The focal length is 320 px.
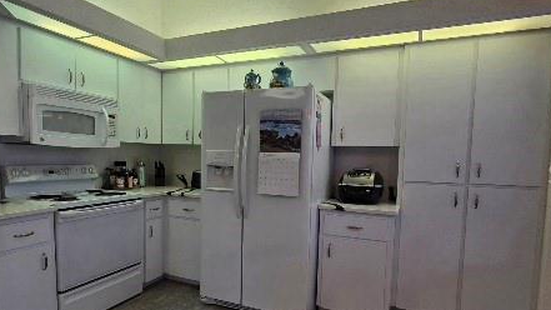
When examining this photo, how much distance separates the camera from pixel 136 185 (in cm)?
344

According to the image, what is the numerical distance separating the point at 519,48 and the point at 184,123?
2947 millimetres

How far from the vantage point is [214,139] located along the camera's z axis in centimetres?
266

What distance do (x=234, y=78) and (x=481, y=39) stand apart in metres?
2.10

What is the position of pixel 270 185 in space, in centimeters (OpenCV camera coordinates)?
(-4, 24, 244)

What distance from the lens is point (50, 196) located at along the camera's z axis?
2.54m

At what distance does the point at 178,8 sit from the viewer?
3.43 m

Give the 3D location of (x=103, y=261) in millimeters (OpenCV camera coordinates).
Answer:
(-1371, 850, 2438)

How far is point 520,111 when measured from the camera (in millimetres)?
2316

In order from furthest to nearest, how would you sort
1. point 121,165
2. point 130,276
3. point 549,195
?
point 121,165 → point 130,276 → point 549,195

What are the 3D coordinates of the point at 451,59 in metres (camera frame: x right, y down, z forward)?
(1.32, -0.71, 2.49)

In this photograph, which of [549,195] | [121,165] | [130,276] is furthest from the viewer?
[121,165]

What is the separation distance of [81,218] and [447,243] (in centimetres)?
276

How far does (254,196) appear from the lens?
2.51 m

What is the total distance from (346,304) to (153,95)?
281cm

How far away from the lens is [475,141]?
2409 mm

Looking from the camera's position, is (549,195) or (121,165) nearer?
(549,195)

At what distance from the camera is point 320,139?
2601mm

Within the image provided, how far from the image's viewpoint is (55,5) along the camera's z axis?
2160 mm

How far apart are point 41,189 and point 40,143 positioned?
56cm

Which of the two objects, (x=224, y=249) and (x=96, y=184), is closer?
(x=224, y=249)

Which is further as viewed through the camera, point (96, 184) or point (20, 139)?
point (96, 184)

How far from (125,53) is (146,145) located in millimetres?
1136
